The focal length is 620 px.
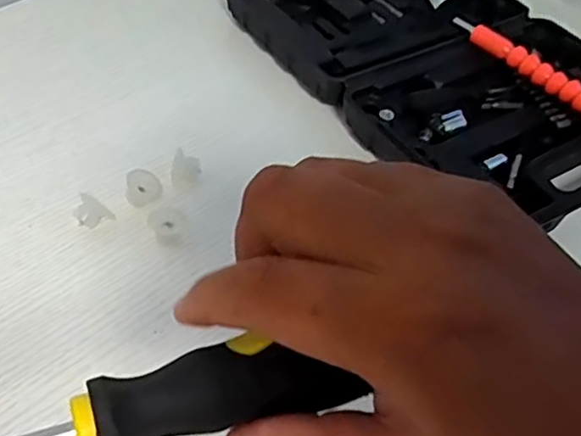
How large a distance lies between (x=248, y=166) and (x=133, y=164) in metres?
0.083

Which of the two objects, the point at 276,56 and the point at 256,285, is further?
the point at 276,56

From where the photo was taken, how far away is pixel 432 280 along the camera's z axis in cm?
13.5

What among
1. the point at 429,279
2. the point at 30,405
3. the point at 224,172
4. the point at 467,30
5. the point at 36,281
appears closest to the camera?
the point at 429,279

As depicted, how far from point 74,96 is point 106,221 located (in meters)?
0.142

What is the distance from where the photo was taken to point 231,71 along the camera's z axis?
0.517m

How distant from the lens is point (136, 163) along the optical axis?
443 mm

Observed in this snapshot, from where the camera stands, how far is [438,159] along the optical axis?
1.459ft

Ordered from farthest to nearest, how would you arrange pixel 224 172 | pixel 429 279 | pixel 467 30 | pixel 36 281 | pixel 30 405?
pixel 467 30 > pixel 224 172 > pixel 36 281 > pixel 30 405 > pixel 429 279

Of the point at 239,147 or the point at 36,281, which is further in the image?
the point at 239,147

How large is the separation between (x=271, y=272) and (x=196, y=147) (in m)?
0.321

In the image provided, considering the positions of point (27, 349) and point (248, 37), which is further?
point (248, 37)

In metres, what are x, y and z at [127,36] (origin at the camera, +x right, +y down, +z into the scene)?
(-0.143, -0.158, 0.550)

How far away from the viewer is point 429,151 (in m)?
0.447

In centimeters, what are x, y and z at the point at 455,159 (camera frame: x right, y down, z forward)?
(11.3, -4.0, 44.7)

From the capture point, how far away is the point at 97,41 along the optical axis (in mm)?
543

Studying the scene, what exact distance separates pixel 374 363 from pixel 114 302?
254 mm

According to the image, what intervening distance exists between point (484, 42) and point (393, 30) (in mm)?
86

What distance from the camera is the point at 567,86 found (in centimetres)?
46.8

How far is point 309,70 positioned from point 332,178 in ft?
1.139

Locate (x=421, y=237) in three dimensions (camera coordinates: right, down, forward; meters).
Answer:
(0.029, 0.005, 0.144)

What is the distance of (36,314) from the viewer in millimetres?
352

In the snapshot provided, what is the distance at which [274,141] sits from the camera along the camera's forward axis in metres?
0.456
